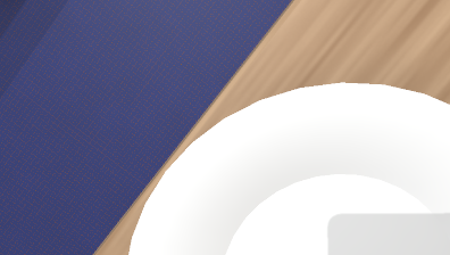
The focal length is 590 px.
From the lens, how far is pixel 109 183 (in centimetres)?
103.2

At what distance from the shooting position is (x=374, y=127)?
221 millimetres

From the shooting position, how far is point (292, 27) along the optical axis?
0.23m

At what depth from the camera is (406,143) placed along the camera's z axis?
8.76 inches

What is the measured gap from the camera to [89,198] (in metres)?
1.04

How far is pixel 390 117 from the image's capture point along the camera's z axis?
21.9 centimetres

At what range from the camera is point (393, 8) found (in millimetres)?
225

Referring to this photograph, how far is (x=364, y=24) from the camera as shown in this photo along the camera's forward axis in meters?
0.23
